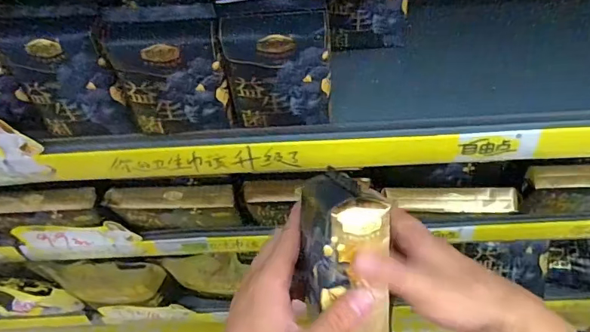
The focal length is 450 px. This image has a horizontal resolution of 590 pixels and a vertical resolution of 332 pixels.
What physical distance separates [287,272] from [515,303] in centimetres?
15.7

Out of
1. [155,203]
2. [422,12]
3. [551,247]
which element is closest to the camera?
[422,12]

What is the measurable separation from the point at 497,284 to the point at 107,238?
54.3cm

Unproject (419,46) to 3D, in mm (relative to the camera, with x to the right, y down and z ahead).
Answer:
(138, -133, 491)

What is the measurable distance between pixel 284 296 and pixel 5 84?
315 mm

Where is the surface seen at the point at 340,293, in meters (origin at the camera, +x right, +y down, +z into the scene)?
(0.030, 0.084, 0.303)

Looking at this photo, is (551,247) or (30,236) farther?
(551,247)

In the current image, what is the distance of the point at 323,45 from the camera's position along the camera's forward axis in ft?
1.203

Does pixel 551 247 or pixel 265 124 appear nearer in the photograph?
pixel 265 124

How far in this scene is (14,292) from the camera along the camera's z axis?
727 millimetres

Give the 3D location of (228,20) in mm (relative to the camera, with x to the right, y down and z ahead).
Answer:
(-54, -117, 358)

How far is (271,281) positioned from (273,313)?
2.4 cm

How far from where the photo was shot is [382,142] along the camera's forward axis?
18.15 inches

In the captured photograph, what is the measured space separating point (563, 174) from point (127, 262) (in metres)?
0.637

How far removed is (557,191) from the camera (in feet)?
1.878

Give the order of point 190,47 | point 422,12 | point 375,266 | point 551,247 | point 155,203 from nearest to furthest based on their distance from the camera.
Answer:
1. point 375,266
2. point 190,47
3. point 422,12
4. point 155,203
5. point 551,247

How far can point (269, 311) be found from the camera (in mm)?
312

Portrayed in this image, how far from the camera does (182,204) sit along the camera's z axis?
59.9cm

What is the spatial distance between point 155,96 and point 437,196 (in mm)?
362

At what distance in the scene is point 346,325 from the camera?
294 millimetres

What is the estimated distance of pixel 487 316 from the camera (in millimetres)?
306

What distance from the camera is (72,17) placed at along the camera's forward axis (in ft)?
1.200
